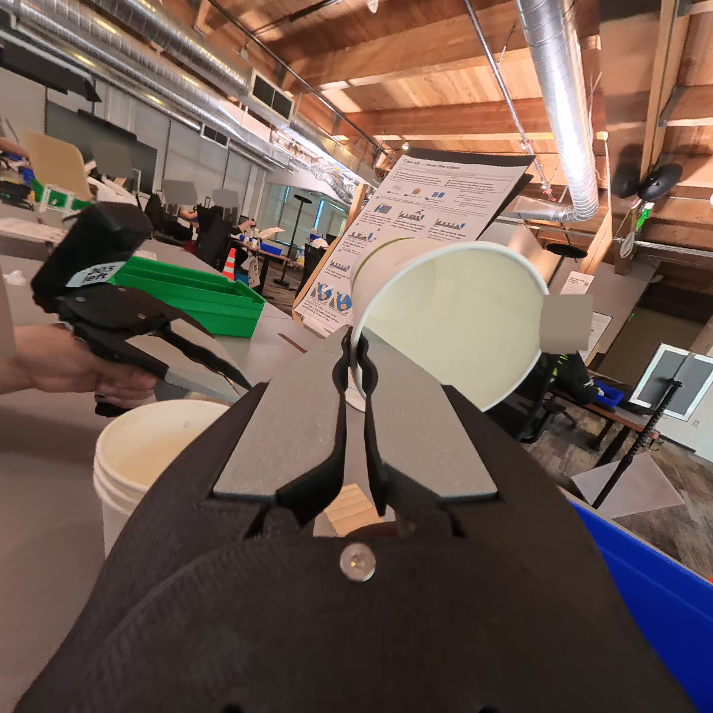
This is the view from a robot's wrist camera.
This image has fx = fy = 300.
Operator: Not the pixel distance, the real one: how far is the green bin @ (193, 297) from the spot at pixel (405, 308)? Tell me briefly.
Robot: Roughly 0.6 meters.
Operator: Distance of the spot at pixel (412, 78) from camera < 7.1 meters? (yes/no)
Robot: Yes.
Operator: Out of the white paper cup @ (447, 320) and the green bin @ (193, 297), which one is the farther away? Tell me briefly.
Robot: The green bin, it's more distant.
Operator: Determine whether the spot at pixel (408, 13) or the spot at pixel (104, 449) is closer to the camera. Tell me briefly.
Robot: The spot at pixel (104, 449) is closest.
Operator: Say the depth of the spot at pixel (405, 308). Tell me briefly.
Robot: Looks like 0.2 meters.
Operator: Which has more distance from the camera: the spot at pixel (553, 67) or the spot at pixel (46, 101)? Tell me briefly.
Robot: The spot at pixel (46, 101) is the more distant one.
